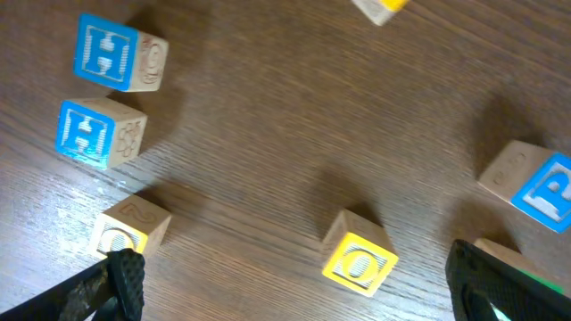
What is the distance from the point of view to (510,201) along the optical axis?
5.47 inches

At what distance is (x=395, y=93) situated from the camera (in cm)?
16.1

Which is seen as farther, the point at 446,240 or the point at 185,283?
the point at 185,283

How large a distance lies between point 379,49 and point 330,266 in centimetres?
12.1

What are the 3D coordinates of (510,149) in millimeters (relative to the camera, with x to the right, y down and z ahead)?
(123, -6, 157)

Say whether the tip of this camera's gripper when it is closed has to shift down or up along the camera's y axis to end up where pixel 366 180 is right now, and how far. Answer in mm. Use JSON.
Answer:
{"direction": "up", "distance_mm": 22}

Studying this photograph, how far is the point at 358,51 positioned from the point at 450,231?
0.122m

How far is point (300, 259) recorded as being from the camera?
0.193 metres

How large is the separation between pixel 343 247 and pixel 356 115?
7.4cm

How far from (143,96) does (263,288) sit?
14.9 centimetres

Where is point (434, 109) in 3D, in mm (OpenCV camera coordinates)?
(83, -29, 161)

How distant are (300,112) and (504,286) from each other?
125 millimetres

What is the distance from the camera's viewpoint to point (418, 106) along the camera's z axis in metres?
0.162

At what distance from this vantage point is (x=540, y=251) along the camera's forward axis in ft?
0.576

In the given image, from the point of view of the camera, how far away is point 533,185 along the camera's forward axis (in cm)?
13.5

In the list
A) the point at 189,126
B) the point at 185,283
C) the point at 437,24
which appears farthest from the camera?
the point at 185,283

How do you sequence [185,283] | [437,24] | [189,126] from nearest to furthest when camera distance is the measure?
[437,24]
[189,126]
[185,283]

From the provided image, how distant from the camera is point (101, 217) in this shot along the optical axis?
164 mm

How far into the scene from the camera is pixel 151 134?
18.1cm

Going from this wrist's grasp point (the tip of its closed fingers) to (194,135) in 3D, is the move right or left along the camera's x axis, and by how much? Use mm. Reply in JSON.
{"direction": "left", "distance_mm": 55}

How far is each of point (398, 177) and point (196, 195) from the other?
0.416ft

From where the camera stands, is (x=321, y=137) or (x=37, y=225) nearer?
(x=321, y=137)

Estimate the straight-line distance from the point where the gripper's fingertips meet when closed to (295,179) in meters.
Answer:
0.087

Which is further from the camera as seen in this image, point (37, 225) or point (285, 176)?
point (37, 225)

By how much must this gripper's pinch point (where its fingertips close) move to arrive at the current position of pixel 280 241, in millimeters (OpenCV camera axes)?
(-3, 19, 96)

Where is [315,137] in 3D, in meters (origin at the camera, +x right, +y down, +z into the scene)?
(0.017, -0.014, 0.172)

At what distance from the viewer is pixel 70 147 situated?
0.155 metres
